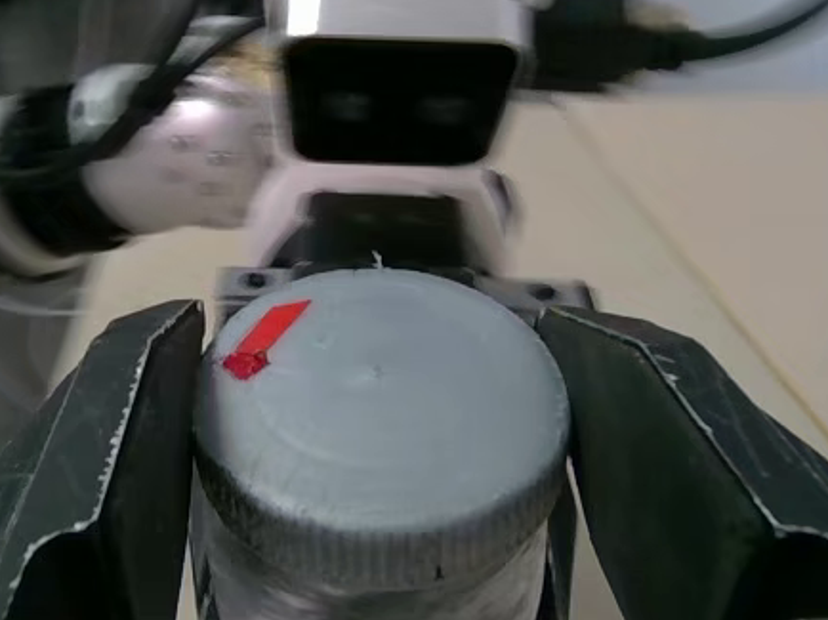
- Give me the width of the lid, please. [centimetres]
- My estimate is 4.2 cm.
